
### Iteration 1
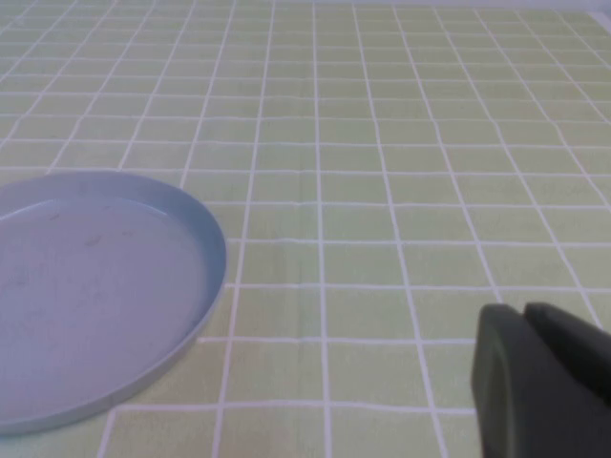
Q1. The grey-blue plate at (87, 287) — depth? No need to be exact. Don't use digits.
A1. Three hundred thirty-six millimetres

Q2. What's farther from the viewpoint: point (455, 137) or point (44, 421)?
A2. Point (455, 137)

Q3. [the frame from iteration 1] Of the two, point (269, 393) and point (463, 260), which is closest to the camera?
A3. Point (269, 393)

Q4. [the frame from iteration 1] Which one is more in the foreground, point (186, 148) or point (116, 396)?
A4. Point (116, 396)


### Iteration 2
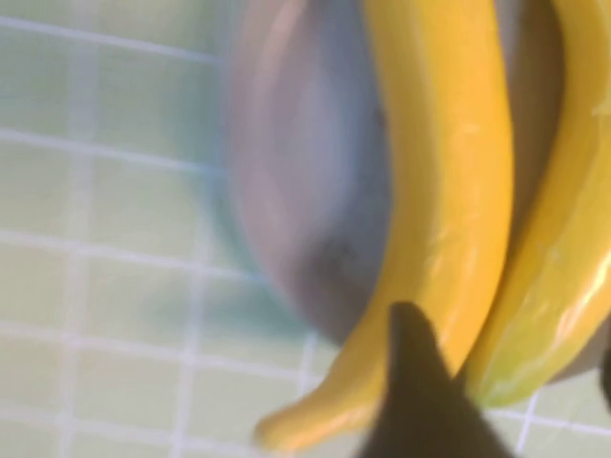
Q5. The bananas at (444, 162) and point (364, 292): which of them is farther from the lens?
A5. Point (364, 292)

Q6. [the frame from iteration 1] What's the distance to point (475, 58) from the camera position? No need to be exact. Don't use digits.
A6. Six hundred thirteen millimetres

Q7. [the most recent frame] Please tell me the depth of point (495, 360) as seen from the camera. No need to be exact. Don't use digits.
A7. Two hundred millimetres

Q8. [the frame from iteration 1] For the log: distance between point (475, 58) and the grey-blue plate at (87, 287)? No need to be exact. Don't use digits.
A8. Four hundred sixty-seven millimetres

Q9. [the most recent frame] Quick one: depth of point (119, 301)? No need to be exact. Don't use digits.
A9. Two hundred forty-three millimetres

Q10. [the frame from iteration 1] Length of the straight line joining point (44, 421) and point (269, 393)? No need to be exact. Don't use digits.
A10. One hundred millimetres

